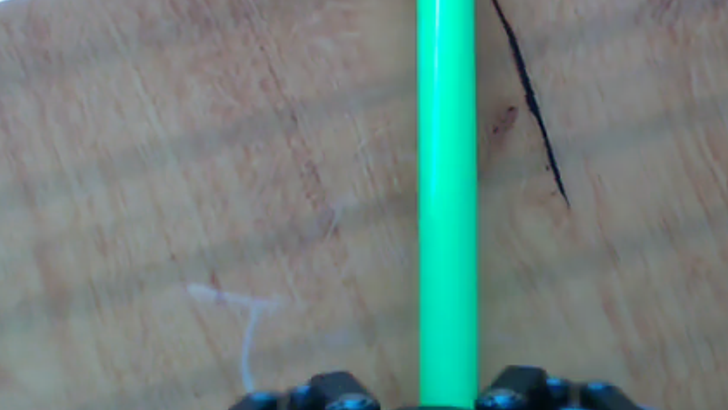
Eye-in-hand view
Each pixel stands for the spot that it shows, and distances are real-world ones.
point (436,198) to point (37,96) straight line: 14.1 cm
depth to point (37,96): 27.8 cm
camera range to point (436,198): 25.2 cm
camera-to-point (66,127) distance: 27.8 cm
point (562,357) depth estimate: 28.1 cm
